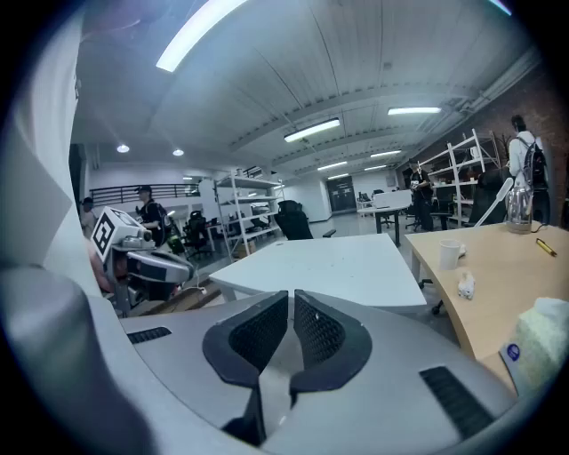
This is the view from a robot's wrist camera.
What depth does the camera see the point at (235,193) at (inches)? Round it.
Its depth is about 95 in.
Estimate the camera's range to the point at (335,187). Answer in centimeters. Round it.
The camera is 549 cm from the point at (335,187).
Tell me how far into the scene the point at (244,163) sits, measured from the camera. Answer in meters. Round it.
Looks like 4.06 m.
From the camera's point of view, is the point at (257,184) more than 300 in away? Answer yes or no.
No
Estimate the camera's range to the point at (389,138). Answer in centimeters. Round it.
Roughly 334 cm.
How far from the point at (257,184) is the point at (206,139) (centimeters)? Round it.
They're about 164 cm apart.
